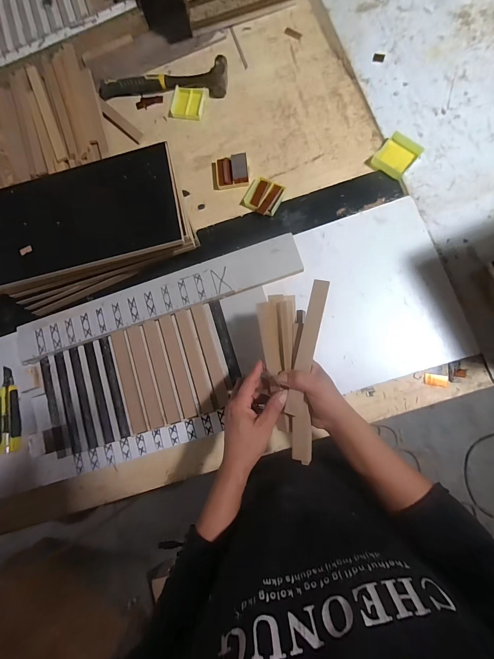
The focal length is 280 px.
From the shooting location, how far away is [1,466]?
0.516m

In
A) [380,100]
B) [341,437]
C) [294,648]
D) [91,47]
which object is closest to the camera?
[294,648]

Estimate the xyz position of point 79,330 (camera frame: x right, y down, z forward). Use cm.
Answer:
(-30.3, 0.2, 50.9)

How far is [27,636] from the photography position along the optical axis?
0.927 m

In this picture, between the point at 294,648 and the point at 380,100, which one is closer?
the point at 294,648

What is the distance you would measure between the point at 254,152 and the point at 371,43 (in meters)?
0.316

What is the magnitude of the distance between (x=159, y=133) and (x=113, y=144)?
102 millimetres

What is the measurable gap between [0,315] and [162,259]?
0.396m

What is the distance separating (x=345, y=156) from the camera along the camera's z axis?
55.0 centimetres

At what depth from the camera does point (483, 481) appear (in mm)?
1146

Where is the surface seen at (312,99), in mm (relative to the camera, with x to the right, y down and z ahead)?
(133, -469, 574)

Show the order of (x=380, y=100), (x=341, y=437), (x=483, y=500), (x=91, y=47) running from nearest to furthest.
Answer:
(x=341, y=437) < (x=380, y=100) < (x=91, y=47) < (x=483, y=500)

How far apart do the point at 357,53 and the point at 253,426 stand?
74.1cm

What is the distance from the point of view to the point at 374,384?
480mm

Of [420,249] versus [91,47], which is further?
[91,47]

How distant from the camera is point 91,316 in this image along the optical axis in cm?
51.3

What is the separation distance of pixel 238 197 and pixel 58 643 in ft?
5.004

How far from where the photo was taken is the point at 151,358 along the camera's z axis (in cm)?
50.5

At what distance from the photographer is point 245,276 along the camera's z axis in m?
0.504

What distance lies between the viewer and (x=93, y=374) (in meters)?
0.518

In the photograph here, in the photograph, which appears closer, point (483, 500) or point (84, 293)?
point (84, 293)

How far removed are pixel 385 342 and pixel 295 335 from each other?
0.649 feet

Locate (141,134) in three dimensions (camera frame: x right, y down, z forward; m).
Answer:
(-0.227, -0.420, 0.605)
